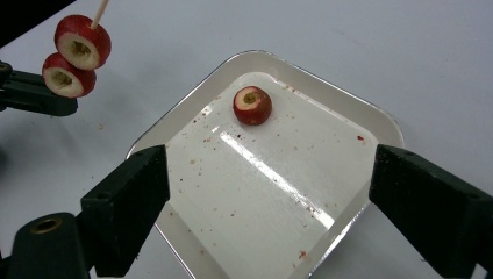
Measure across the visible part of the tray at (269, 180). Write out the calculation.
Real size ~ 15.0 cm
Edge pixels: (181, 260), (326, 83)
Size in pixels = sqrt((326 - 181)**2 + (260 - 83)**2) = 229 px
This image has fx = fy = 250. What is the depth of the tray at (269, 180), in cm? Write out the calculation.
Depth = focal length * real size / size in pixels = 250 * 15.0 / 229 = 16.4 cm
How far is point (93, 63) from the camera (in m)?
0.16
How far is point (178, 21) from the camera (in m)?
0.30
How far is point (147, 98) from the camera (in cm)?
24.4
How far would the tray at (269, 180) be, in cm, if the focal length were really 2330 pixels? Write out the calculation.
Depth = focal length * real size / size in pixels = 2330 * 15.0 / 229 = 152.6 cm
